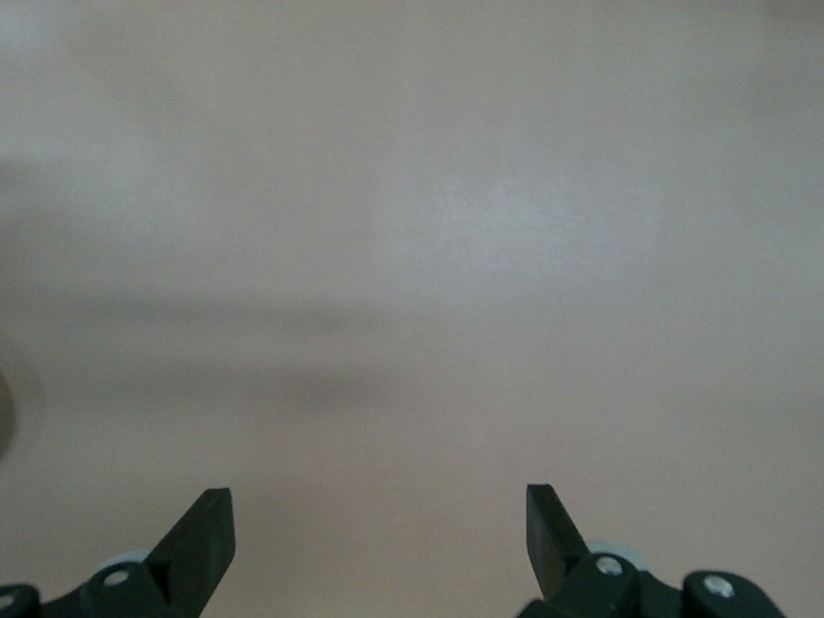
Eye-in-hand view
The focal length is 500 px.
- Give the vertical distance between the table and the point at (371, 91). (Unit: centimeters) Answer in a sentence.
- Measured up from the table, the point at (371, 91) is at 0.0 centimeters.
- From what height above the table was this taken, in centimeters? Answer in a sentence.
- The camera is 58.0 centimeters above the table.
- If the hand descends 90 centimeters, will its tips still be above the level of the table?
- no
